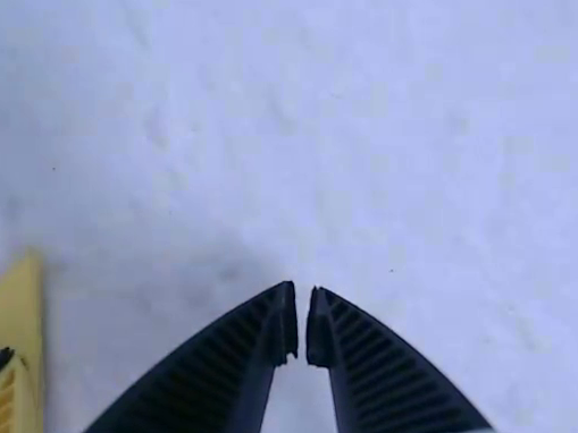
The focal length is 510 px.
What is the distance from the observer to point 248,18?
145 millimetres

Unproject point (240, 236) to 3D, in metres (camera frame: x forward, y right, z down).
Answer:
(0.151, -0.014, 0.006)

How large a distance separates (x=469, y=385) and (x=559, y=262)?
0.146ft

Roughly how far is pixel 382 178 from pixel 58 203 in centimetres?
9.5

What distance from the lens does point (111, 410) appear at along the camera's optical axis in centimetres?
8.9

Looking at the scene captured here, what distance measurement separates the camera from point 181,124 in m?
0.150

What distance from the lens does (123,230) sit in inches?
6.12

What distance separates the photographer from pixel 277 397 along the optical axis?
153 millimetres

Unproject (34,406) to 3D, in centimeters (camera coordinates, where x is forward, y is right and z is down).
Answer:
(14.8, -7.1, 5.3)

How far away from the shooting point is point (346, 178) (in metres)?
0.147

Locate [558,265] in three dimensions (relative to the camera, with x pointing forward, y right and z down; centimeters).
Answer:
(14.2, 7.7, 1.4)

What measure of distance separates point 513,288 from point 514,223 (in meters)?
0.019

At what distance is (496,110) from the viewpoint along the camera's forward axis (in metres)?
0.140

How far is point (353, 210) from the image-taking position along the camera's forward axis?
0.147 metres

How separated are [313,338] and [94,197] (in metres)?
0.080

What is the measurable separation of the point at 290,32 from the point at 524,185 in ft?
0.258

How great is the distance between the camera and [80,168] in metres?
0.154

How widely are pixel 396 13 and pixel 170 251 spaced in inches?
3.69
